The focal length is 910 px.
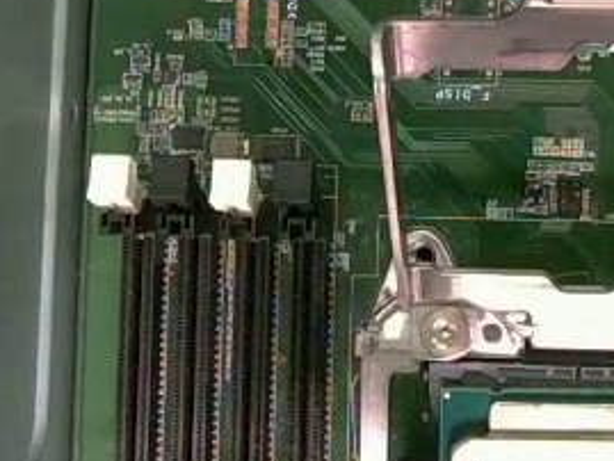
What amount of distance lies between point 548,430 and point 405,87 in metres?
0.064

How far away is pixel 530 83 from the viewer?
0.510ft

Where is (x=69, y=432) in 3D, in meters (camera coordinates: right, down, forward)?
(-0.041, 0.036, 0.176)

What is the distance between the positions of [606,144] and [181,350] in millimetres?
83

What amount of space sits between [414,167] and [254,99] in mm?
32

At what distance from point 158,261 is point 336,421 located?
42mm

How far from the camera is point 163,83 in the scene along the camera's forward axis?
0.171 meters

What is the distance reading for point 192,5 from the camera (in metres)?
0.169

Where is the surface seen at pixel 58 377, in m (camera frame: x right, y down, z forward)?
(-0.043, 0.025, 0.173)

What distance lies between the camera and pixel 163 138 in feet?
0.562

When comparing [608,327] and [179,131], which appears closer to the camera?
[608,327]

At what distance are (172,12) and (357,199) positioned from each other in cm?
4.9

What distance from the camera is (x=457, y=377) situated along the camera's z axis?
0.156 metres

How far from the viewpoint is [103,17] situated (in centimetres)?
17.2

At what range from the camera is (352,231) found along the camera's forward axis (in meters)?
0.164

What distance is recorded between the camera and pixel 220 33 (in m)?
0.168

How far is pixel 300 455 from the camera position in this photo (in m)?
0.166

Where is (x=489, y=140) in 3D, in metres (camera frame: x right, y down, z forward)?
(0.032, -0.016, 0.158)

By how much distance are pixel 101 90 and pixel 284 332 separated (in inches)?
2.20
